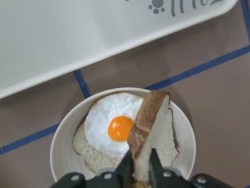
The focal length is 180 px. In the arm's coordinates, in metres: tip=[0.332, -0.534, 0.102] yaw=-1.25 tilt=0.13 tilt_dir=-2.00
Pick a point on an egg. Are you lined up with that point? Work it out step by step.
Egg: at (117, 125)
Spot straight below the gripper: (139, 160)
Error right in the image ≈ -0.015 m
Error up in the image ≈ 0.008 m
Image right, in the arm's axes = (cos(yaw), sin(yaw)) = (cos(-1.25), sin(-1.25)) = (0.315, -0.949)
Image up, in the arm's axes = (-sin(yaw), cos(yaw)) = (0.949, 0.315)
Move = error right × image right + error up × image up = -0.015 × (0.315, -0.949) + 0.008 × (0.949, 0.315) = (0.003, 0.017) m
Target = tip + move = (0.332, -0.534) + (0.003, 0.017) = (0.335, -0.517) m
Length of the move = √(0.003² + 0.017²) = 0.017 m
Lined up (within 0.02 m)? 0.017 < 0.02, so yes
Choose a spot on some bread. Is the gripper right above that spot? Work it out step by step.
Bread: at (150, 133)
Spot straight below the gripper: (139, 160)
Error right in the image ≈ 0.008 m
Error up in the image ≈ 0.029 m
Image right, in the arm's axes = (cos(yaw), sin(yaw)) = (cos(-1.25), sin(-1.25)) = (0.315, -0.949)
Image up, in the arm's axes = (-sin(yaw), cos(yaw)) = (0.949, 0.315)
Move = error right × image right + error up × image up = 0.008 × (0.315, -0.949) + 0.029 × (0.949, 0.315) = (0.030, 0.002) m
Target = tip + move = (0.332, -0.534) + (0.030, 0.002) = (0.362, -0.532) m
Length of the move = √(0.030² + 0.002²) = 0.030 m
Lined up (within 0.02 m)? 0.030 ≥ 0.02, so no
